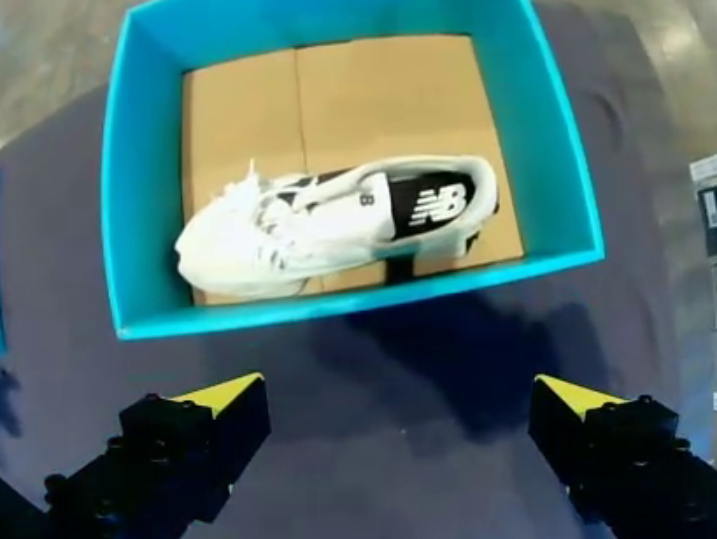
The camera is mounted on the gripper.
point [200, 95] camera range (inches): 14.6
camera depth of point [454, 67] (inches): 14.5
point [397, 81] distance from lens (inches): 14.5
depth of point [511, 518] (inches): 14.3
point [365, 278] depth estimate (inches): 14.4
